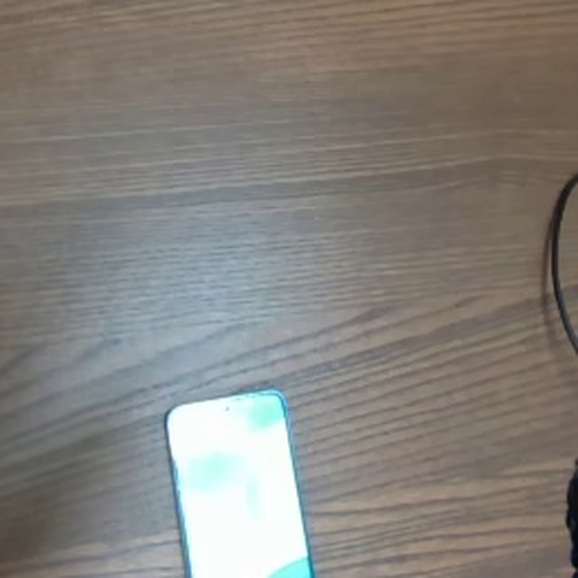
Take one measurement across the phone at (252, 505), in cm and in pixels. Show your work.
Real span ≈ 7.4 cm
Edges: (180, 517), (299, 498)
Span in the image = √((299 − 180)² + (517 − 498)²) = 121 px
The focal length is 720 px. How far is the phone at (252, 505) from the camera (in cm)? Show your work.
Depth = focal length × real span / span in the image = 720 × 7.4 / 121 = 44.0 cm
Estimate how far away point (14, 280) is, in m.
0.447
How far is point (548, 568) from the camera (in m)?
0.475
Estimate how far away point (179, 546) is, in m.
0.428
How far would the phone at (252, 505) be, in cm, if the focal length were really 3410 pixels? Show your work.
Depth = focal length × real span / span in the image = 3410 × 7.4 / 121 = 208.5 cm
